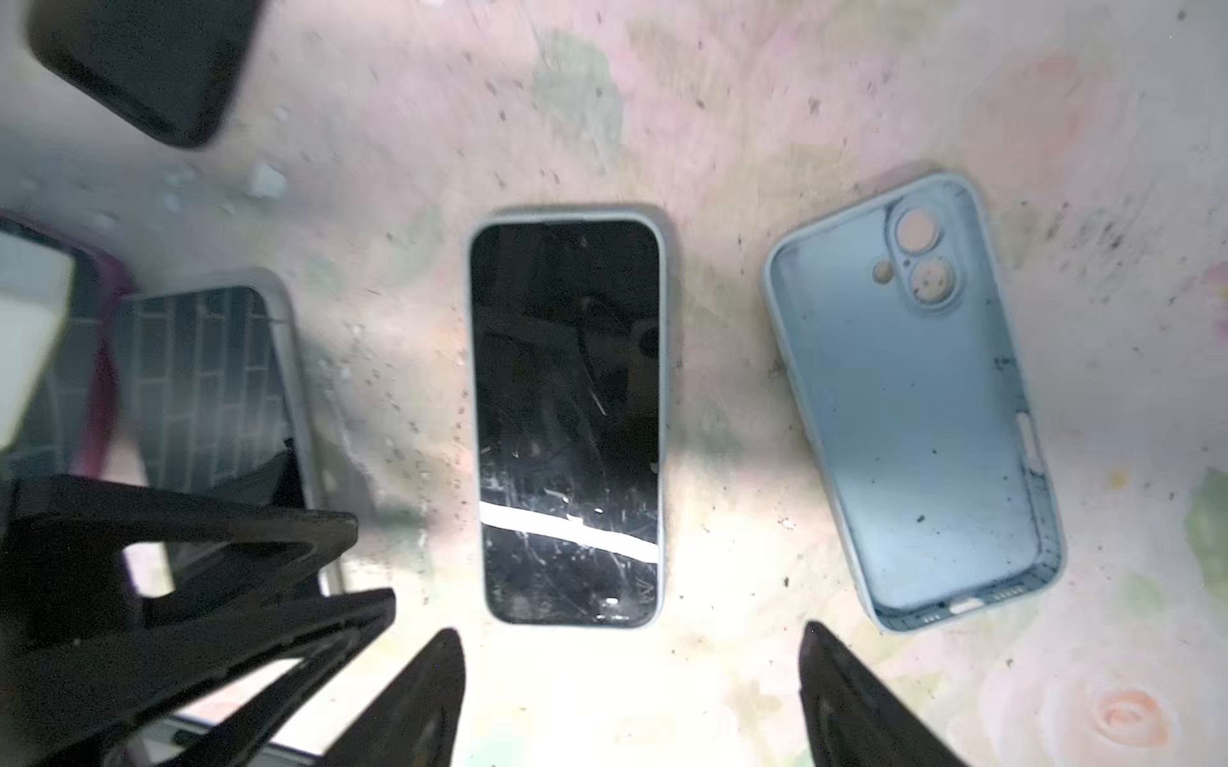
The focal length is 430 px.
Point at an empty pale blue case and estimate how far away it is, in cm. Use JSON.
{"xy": [910, 432], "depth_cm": 16.7}
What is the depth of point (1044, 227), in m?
0.16
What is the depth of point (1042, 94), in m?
0.15
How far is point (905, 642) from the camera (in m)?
0.18
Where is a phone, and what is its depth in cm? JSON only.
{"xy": [568, 398], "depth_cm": 16.7}
